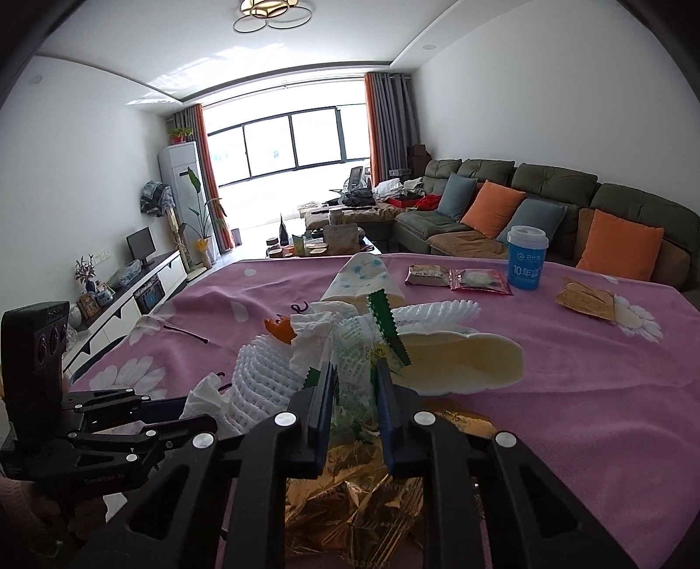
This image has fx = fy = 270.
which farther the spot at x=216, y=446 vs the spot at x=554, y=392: The spot at x=554, y=392.
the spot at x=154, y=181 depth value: 2.35 metres.
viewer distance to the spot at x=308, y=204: 4.60 metres.
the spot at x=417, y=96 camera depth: 2.89 metres.
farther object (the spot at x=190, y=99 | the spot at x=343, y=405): The spot at x=190, y=99.
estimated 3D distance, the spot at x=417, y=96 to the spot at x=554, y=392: 4.12 metres.
